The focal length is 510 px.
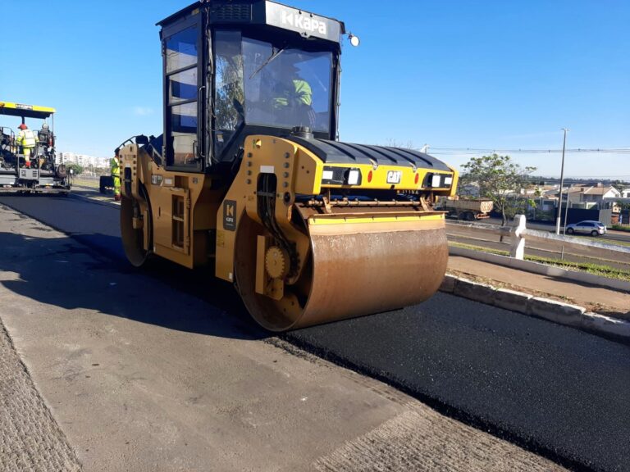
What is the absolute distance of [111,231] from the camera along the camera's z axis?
10.4 m

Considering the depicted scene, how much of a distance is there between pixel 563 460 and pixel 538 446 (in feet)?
0.46

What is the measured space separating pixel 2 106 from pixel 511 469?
21149mm

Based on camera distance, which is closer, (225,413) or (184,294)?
(225,413)

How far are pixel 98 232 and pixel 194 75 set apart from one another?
618 centimetres

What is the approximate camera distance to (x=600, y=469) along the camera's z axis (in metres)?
2.62

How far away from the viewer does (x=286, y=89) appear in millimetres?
5285

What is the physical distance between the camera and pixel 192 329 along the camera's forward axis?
179 inches

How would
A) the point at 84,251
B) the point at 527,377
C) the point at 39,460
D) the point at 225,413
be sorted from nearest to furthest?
the point at 39,460, the point at 225,413, the point at 527,377, the point at 84,251

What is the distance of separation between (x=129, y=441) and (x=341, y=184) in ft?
7.40

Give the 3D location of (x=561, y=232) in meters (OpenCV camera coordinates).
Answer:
(19.63, -0.29, 40.41)

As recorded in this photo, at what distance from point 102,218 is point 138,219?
655cm

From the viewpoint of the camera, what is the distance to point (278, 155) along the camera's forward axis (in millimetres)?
3953

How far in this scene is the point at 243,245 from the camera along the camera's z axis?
4.57 m

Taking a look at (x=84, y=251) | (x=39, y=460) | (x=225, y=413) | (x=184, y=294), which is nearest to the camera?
(x=39, y=460)

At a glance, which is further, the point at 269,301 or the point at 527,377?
the point at 269,301

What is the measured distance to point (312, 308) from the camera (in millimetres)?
3855

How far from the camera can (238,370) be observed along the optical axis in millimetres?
3703

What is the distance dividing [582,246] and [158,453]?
7347 millimetres

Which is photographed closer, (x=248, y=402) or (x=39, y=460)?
(x=39, y=460)

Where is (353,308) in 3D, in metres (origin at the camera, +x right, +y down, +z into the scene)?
(0.32, 0.60, 4.18)

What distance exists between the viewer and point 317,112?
221 inches

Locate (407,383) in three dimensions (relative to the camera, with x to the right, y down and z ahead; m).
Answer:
(0.64, 1.02, 3.50)
